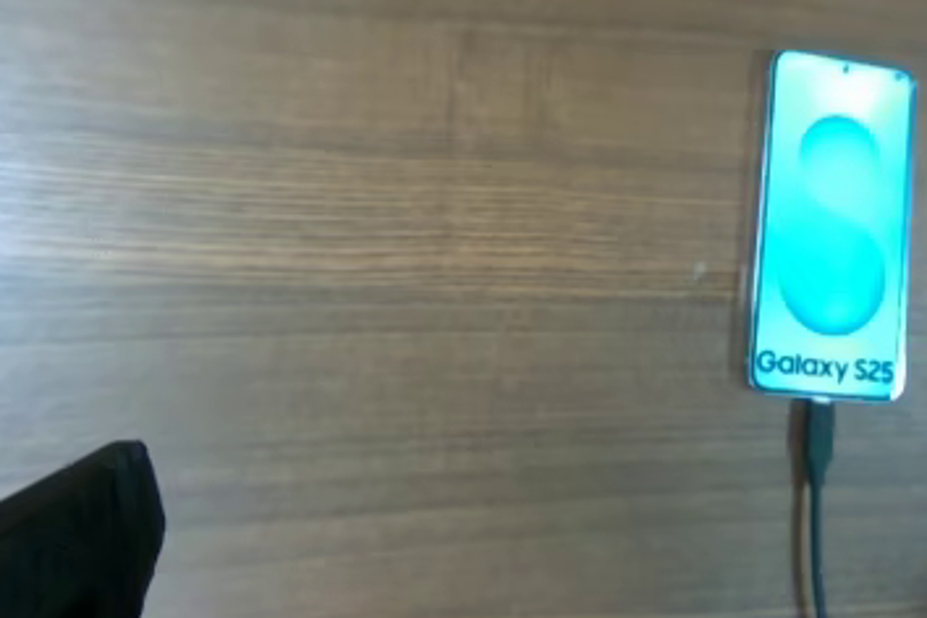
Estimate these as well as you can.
The separation between the fingertips and the little dark plug at (813,436) measures 11 inches.
